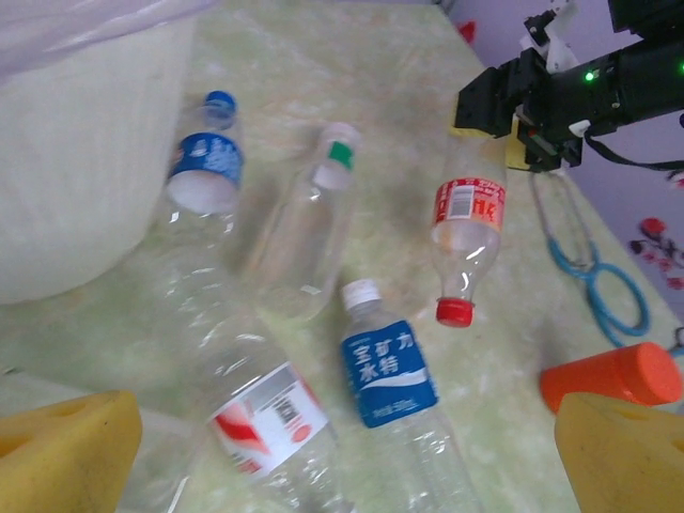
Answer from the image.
distance the red-capped bottle @ (x=466, y=226) and the point at (x=104, y=279)
Measure in cm.
=> They're about 29.5 centimeters apart.
Work out how far the orange container @ (x=609, y=374) is from the camera's viewpoint. Measure in cm.
=> 36.6 centimeters from the camera.
Find the depth of the red-capped bottle @ (x=466, y=226). Measure in cm.
=> The camera is 36.2 centimeters from the red-capped bottle @ (x=466, y=226).
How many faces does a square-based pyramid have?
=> Five faces
In this photo, does the blue-labelled bottle @ (x=387, y=369) lie less than 20 centimeters from the point the shot was taken from? Reply YES or NO.
=> NO
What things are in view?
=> Several clear plastic bottles, scissors, an orange container, a white bin with a liner, a black robot gripper and yellow gripper tips are in view.
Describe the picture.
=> A robot gripper holds an upside-down plastic bottle over a pale green table where other clear bottles lie near a white bin.
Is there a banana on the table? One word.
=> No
